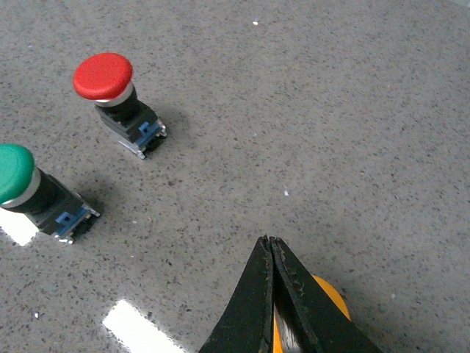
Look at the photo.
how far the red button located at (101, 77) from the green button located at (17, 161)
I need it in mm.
About 70 mm
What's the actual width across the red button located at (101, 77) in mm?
About 37 mm
